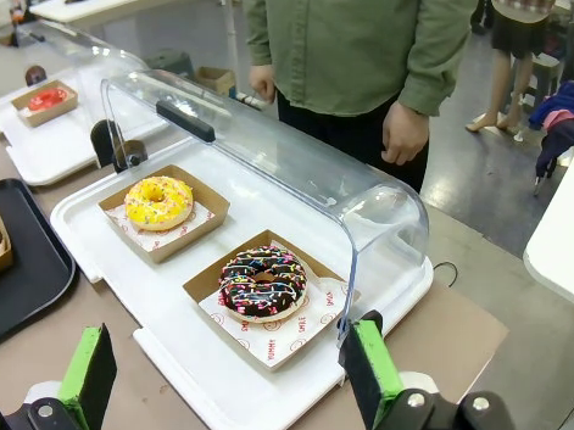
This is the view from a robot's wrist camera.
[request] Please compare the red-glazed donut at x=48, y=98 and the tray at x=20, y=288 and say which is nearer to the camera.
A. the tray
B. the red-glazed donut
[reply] A.
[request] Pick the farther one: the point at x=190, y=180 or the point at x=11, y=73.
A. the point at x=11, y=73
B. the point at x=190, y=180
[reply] A.
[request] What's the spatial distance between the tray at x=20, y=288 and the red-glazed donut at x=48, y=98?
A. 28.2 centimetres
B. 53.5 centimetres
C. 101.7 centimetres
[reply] B.
